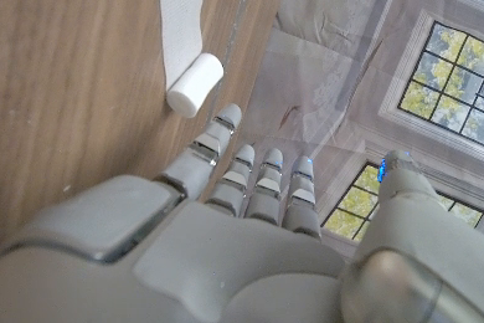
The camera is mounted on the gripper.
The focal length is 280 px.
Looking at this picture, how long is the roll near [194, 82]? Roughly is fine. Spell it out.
Six centimetres
